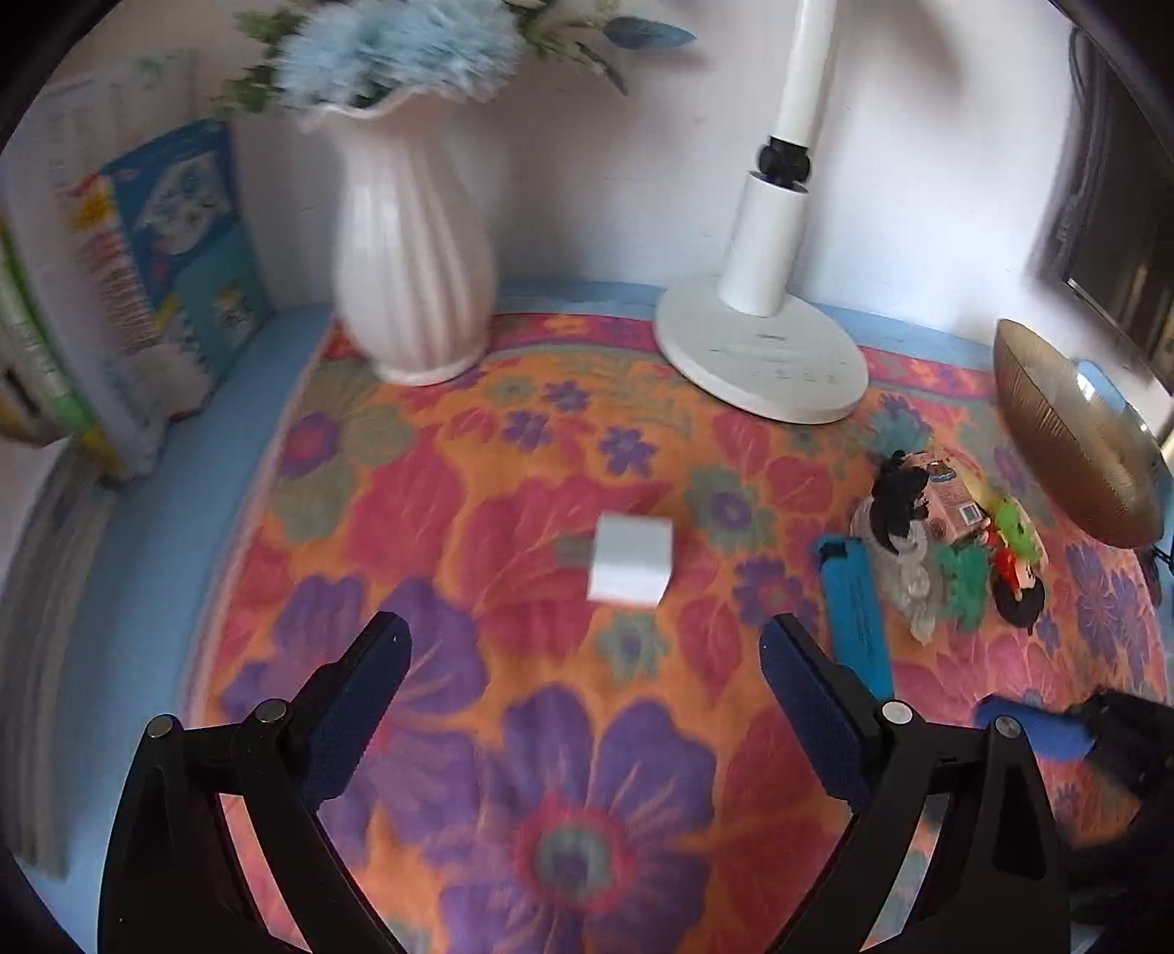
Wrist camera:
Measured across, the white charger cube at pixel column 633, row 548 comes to 28 millimeters.
